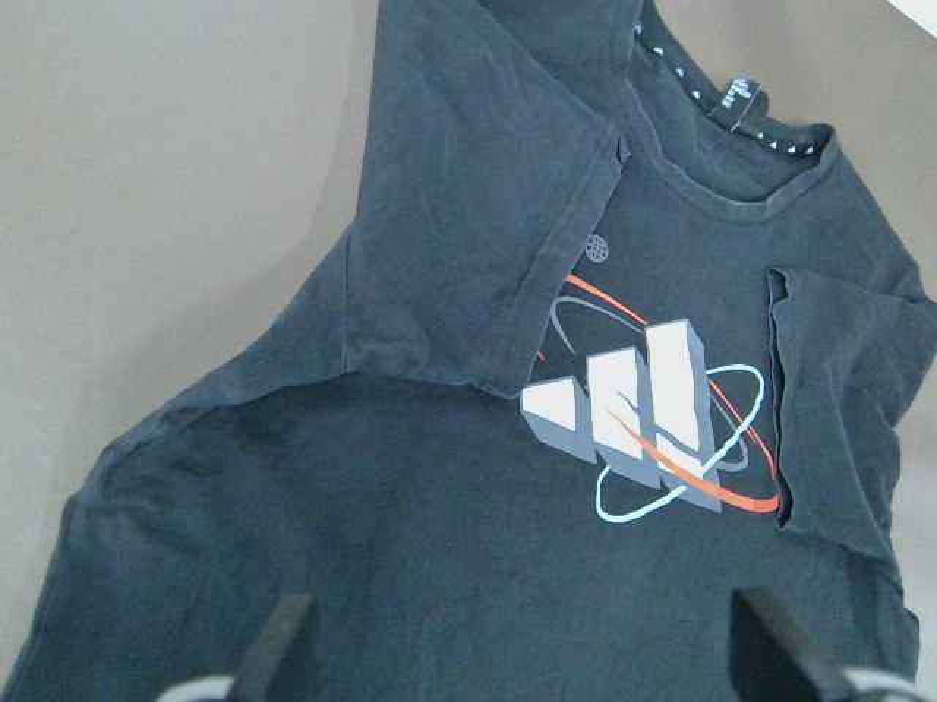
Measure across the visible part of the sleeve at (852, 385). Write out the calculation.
Real size ≈ 17.7 cm
Endpoints: (852, 284), (852, 550)
Size in the image = 550 - 284 = 266 px
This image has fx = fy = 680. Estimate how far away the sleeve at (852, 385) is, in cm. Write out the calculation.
Depth = focal length × real size / size in the image = 680 × 17.7 / 266 = 45.2 cm
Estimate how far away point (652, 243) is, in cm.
43.4
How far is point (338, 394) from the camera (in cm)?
32.9
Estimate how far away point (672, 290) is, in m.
0.438
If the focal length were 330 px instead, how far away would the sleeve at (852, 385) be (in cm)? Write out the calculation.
Depth = focal length × real size / size in the image = 330 × 17.7 / 266 = 22.0 cm
